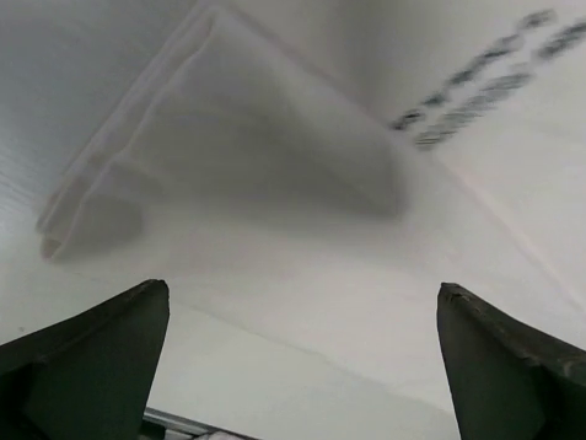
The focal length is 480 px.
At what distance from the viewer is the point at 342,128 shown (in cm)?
15.1

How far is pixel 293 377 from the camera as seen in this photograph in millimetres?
282

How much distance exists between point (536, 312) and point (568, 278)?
0.095ft

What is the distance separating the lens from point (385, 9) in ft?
0.405

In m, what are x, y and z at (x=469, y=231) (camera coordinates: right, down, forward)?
(0.069, 0.005, 0.185)

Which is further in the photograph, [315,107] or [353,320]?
[353,320]

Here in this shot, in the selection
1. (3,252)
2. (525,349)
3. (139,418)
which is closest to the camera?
(525,349)

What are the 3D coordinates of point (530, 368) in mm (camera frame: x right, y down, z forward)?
(41, 25, 80)

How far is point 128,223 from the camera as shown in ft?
0.603

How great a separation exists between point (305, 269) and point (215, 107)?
0.085 meters

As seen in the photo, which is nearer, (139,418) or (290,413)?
(139,418)

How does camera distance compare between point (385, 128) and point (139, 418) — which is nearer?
point (139, 418)

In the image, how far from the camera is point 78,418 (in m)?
0.097

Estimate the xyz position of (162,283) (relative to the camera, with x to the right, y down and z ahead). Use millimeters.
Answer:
(-40, 19, 149)

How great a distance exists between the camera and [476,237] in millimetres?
188

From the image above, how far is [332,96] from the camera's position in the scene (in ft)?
0.468

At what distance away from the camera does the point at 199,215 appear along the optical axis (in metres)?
0.181

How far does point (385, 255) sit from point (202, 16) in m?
0.114

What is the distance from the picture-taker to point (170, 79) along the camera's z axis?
0.140m

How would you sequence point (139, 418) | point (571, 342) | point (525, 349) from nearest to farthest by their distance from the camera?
point (525, 349) → point (139, 418) → point (571, 342)

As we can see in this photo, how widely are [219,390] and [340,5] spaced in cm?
24.0

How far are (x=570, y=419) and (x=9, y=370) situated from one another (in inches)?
3.48

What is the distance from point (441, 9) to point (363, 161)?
5.3 cm
